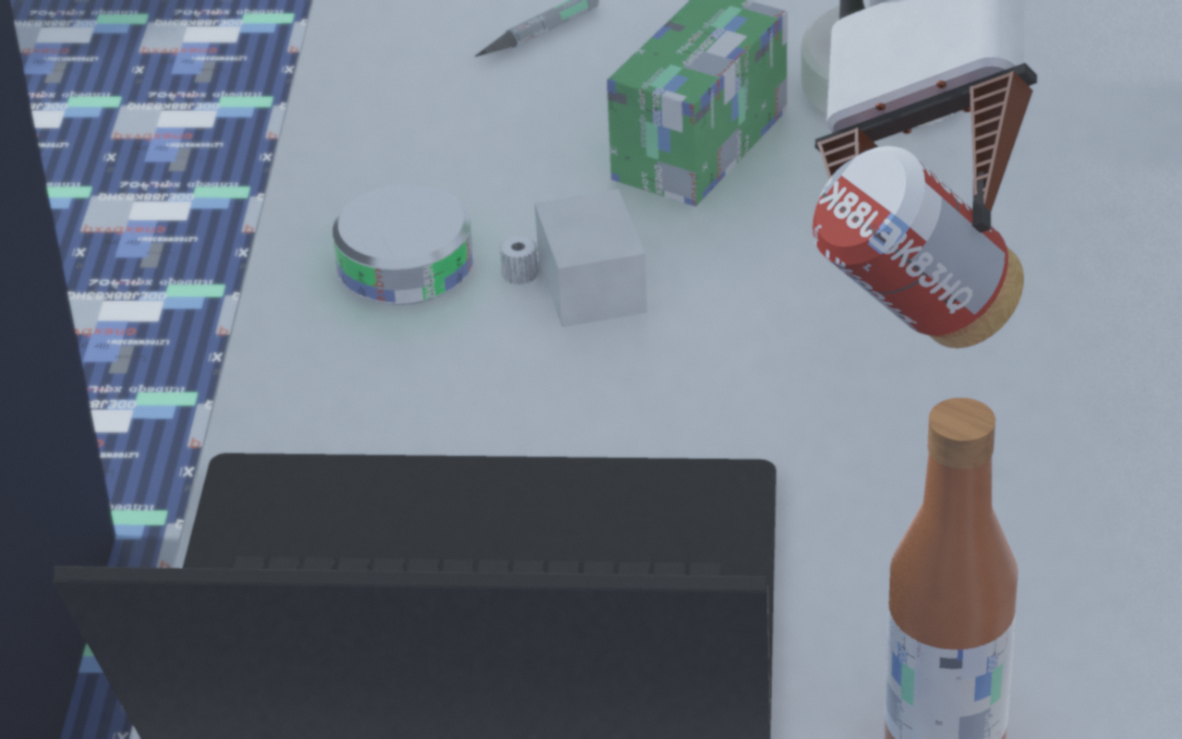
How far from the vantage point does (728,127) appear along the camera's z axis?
181.4 centimetres

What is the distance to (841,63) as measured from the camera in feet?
4.555

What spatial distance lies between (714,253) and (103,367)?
124.9cm

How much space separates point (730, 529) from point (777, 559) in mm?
30

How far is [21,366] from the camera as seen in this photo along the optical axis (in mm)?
2356

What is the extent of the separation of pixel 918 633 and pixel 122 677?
1.261 ft

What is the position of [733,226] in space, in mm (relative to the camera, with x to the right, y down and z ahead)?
(89, -89, 1792)

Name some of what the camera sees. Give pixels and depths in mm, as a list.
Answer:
- bottle [952, 592]: 1319 mm
- laptop [450, 623]: 1311 mm

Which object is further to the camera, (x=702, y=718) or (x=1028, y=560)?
(x=1028, y=560)

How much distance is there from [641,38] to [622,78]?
0.184m

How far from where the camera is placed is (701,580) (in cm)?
126.8

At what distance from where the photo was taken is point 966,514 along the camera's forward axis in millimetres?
1302

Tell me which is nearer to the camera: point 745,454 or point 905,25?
point 905,25

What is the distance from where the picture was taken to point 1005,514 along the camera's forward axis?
1577mm

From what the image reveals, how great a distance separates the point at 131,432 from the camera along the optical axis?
2.801 metres

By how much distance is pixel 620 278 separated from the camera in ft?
5.603

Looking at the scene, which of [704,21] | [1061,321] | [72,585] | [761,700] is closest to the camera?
[72,585]

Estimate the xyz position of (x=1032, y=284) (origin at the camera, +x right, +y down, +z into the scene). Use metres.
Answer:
(0.268, -0.051, 1.734)
